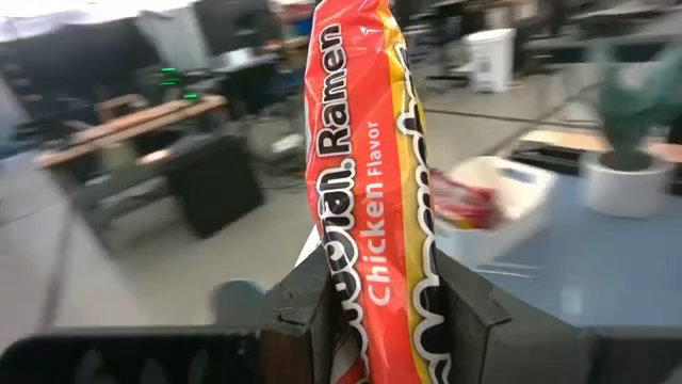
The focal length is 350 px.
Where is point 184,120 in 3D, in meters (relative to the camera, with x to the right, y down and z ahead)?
(-1.149, -0.543, 2.477)

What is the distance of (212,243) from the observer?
94.78 inches

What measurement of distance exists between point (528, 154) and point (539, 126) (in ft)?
8.082

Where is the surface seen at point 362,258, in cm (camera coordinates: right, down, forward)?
(0.4, 1.4, 7.7)

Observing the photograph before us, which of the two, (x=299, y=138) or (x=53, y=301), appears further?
(x=299, y=138)

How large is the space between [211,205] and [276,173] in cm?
87.8

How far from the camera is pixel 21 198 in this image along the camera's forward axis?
3.738 meters

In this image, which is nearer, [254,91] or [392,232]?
[392,232]

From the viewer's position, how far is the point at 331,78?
0.094 metres

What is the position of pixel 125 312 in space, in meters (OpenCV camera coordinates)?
(-1.269, 0.675, 1.981)

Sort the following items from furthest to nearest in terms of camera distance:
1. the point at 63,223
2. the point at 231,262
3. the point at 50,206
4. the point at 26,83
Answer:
the point at 50,206 > the point at 63,223 > the point at 26,83 > the point at 231,262

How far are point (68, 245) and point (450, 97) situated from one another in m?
4.099

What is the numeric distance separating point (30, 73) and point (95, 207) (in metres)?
1.134

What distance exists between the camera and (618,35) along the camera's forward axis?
0.884 metres

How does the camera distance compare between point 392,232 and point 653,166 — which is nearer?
point 392,232

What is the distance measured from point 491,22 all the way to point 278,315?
4974 millimetres

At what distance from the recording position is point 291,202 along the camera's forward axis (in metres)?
2.666

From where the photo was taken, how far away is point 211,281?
2.034 meters

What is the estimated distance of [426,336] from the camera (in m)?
0.071

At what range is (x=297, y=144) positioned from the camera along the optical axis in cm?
340.9

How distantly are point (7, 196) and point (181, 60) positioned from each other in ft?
8.605

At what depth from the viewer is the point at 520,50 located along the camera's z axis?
375.5cm

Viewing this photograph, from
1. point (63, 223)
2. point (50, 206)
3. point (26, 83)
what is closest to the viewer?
point (26, 83)
